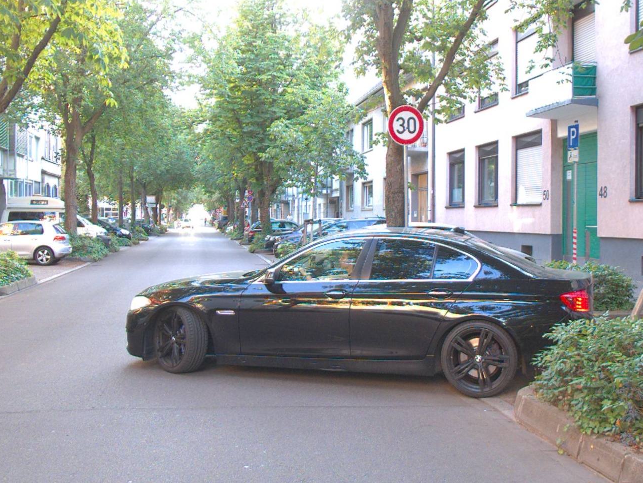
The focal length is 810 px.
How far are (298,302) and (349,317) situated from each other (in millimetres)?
510

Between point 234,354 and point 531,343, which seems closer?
point 531,343

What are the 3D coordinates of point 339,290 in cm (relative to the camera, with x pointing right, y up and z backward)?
(17, -44, -768)

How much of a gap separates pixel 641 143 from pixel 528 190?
612 centimetres

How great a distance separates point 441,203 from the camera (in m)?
30.9

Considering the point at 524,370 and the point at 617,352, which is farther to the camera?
the point at 524,370

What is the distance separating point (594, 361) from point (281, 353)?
3039 mm

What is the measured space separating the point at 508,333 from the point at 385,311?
1.12 m

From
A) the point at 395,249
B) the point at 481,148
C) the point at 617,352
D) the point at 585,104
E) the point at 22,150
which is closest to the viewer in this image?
the point at 617,352

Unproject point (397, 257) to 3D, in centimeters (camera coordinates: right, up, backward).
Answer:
(81, -17, -857)

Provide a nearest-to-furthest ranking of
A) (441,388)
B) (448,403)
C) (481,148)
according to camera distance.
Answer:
(448,403) → (441,388) → (481,148)

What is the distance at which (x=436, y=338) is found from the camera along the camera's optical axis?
738 centimetres

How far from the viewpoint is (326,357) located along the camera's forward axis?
7567mm

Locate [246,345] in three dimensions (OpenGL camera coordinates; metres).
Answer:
(-0.73, -0.96, -7.85)

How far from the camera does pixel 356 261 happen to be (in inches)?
317

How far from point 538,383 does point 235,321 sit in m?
2.90

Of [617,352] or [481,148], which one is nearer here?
[617,352]

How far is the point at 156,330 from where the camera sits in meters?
8.36

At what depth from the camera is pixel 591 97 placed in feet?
65.3

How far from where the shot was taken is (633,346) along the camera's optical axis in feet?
18.9

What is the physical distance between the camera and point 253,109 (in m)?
37.8

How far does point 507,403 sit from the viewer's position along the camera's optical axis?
23.1ft

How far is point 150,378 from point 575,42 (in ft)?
55.1
